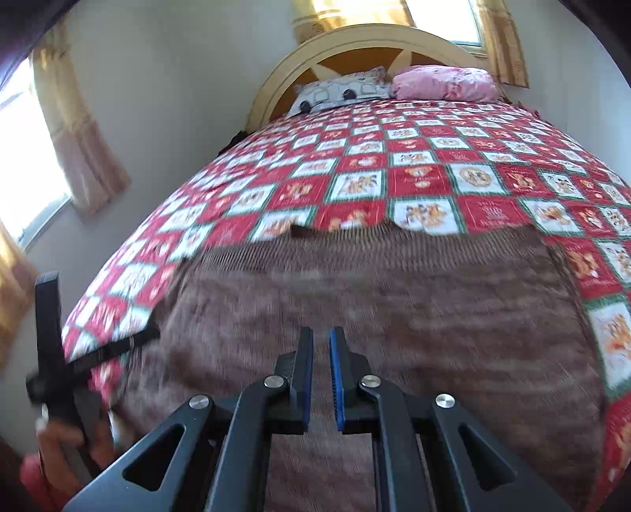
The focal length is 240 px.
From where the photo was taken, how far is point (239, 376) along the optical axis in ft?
0.55

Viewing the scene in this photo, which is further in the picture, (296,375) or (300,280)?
(300,280)

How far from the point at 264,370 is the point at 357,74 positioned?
5.344 feet

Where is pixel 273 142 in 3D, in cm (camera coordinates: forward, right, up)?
(80.6, -16.5, 48.0)

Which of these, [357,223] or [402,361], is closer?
[402,361]

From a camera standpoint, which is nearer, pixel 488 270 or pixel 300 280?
pixel 488 270

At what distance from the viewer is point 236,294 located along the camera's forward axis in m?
0.24

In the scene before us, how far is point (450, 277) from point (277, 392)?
0.541ft

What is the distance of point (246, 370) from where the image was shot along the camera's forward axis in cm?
17.1

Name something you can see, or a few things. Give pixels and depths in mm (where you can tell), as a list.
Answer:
- grey pillow [339,93]: 1076 mm
- yellow headboard [379,43]
- pink pillow [446,83]: 791 mm

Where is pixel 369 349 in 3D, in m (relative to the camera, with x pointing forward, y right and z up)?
(0.161, 0.035, -0.055)

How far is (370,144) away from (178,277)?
0.47 meters

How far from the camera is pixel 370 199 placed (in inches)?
12.51

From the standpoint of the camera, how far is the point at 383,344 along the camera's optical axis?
6.33 inches

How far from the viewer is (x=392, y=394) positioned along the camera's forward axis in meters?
0.07

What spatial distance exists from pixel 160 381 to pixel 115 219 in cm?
146.6

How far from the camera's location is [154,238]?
48.0cm

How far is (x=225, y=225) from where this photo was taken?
0.38 metres
